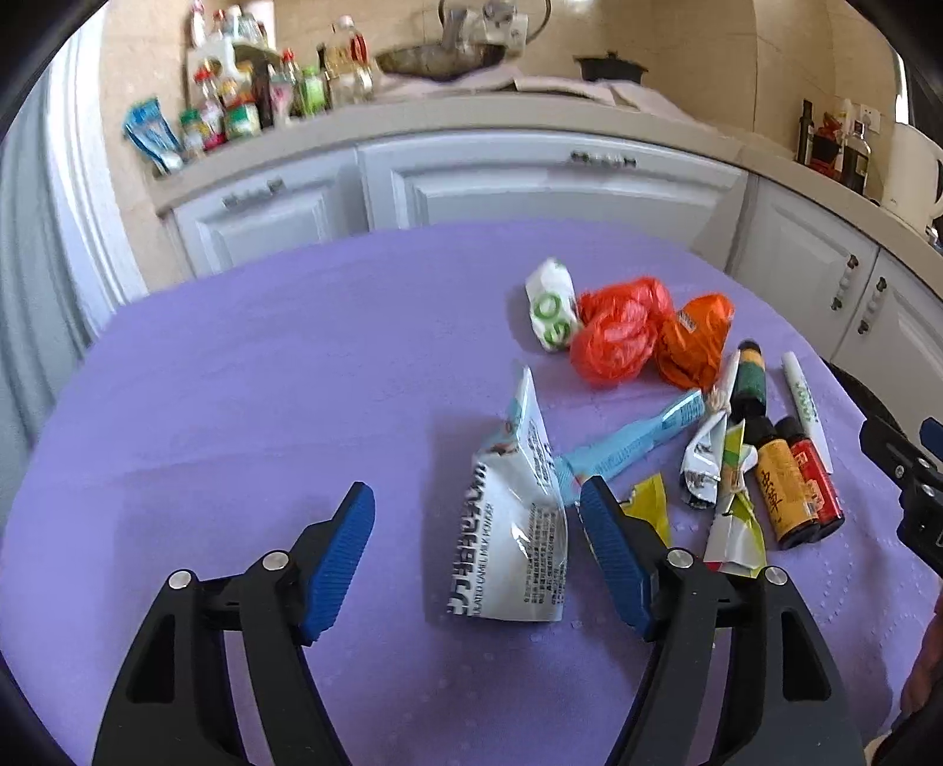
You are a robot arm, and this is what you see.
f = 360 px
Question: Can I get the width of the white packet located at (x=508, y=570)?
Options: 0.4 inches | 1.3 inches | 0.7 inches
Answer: 1.3 inches

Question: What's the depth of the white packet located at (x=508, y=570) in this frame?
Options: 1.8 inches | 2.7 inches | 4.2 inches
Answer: 4.2 inches

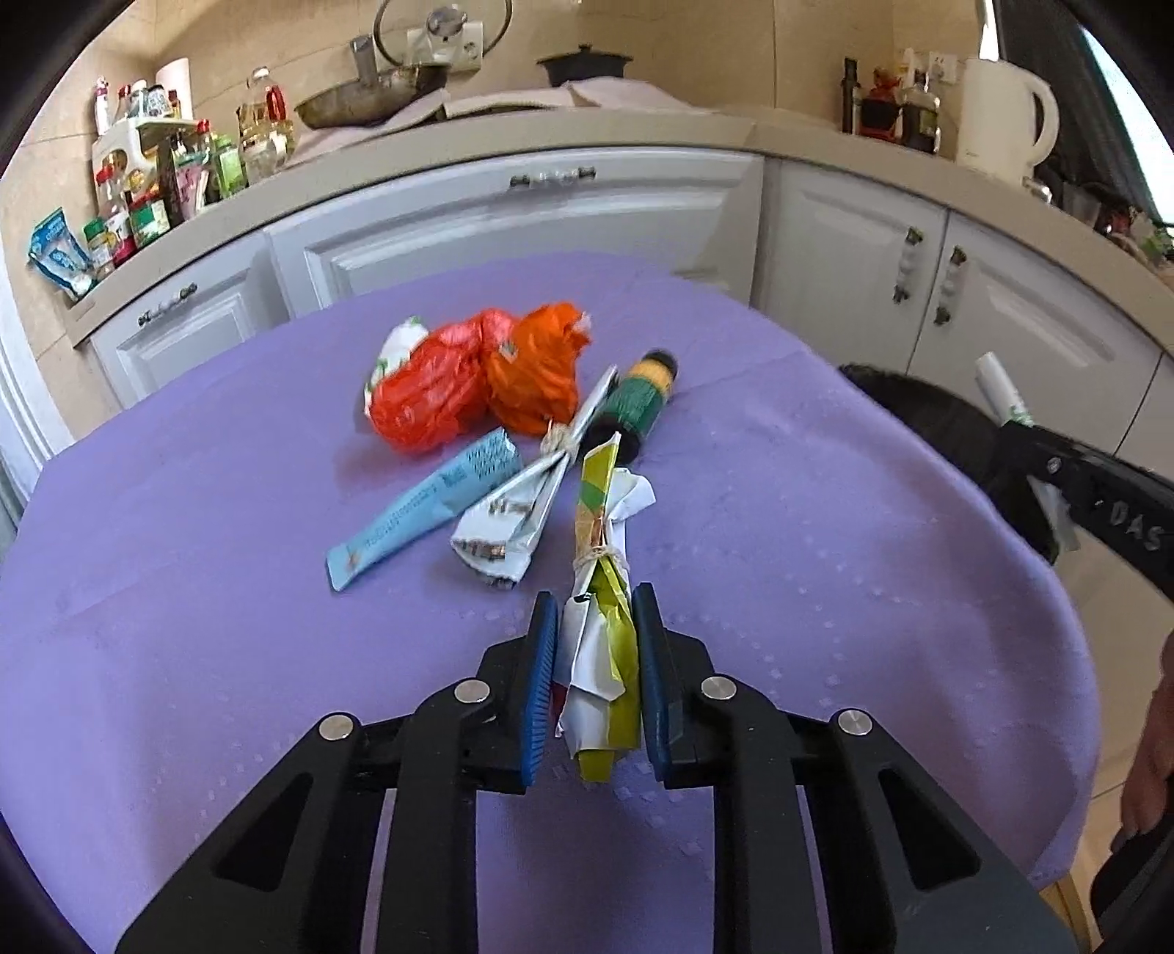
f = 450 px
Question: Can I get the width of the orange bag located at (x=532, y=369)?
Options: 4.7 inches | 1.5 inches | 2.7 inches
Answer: 1.5 inches

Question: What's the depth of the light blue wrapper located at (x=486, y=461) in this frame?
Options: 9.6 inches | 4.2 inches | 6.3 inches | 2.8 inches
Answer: 6.3 inches

